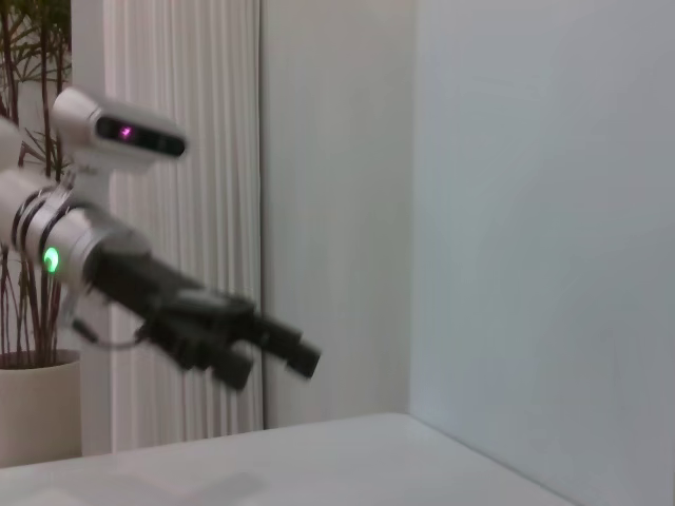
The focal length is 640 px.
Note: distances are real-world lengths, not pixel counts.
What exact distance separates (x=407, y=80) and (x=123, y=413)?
1040mm

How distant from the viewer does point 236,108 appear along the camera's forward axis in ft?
5.487

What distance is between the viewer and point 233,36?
5.414 feet

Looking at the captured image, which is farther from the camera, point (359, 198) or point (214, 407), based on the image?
point (214, 407)

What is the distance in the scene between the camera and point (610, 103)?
57.2cm

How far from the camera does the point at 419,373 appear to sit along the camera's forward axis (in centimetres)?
84.3

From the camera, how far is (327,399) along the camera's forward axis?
4.588 feet

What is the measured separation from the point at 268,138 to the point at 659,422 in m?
1.335

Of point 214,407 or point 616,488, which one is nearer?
point 616,488

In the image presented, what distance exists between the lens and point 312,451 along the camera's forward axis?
0.728m

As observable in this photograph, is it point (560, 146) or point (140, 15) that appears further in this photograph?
point (140, 15)

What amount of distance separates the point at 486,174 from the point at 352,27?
2.251 ft

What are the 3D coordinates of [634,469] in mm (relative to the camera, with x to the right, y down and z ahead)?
(247, 183, 549)

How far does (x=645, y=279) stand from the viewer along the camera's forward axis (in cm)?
54.0

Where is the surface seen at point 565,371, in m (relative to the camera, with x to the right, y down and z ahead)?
(0.212, 0.112, 0.615)

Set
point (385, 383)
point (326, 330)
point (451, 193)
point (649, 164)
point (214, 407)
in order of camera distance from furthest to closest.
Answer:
point (214, 407) → point (326, 330) → point (385, 383) → point (451, 193) → point (649, 164)

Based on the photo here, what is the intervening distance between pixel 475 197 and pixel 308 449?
1.134 ft

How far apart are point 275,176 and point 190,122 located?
249mm

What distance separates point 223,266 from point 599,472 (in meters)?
1.236

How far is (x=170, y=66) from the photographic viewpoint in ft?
5.151

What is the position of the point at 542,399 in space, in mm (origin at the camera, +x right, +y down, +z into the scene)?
(198, 144, 641)

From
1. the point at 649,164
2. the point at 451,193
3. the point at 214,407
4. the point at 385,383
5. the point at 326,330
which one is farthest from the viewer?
the point at 214,407

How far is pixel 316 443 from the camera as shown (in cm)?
75.5
